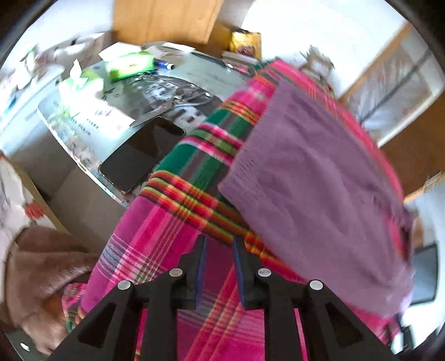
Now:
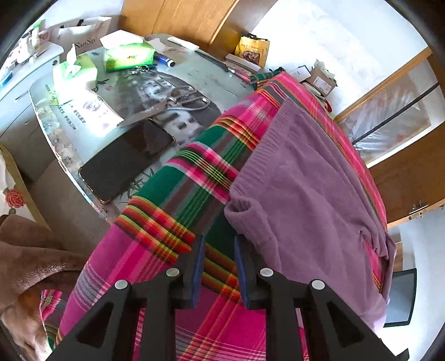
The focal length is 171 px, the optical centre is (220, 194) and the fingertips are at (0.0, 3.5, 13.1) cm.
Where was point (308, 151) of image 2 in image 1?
[309, 123]
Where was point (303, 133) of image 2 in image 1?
[303, 108]
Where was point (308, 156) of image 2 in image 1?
[309, 127]
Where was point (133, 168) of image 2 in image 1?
[150, 161]
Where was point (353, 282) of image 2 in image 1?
[373, 248]
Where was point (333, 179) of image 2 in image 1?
[337, 147]
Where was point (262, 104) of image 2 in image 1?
[259, 87]
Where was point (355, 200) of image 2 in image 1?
[363, 166]
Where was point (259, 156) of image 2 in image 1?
[261, 127]
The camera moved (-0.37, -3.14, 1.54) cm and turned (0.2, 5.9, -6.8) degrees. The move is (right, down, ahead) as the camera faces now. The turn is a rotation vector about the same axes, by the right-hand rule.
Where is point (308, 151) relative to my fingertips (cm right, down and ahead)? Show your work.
In image 1: (309, 123)
Lens distortion: too large to triangulate
Depth ≈ 21.7 cm
Right of the camera ≈ 12.6 cm
Down from the camera ≈ -6.3 cm
From the fingertips = (right, down, depth) - fingertips = (12.6, -6.3, 21.7) - (0.0, 3.5, 13.1) = (12.6, -9.8, 8.6) cm
Between the fingers? no
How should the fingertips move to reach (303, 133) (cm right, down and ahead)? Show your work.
In image 1: (303, 108)
Lens distortion: too large to triangulate
Depth ≈ 23.0 cm
Right of the camera ≈ 12.8 cm
Down from the camera ≈ -9.6 cm
From the fingertips = (right, down, depth) - fingertips = (12.8, -9.6, 23.0) - (0.0, 3.5, 13.1) = (12.8, -13.1, 9.9) cm
Between the fingers? no
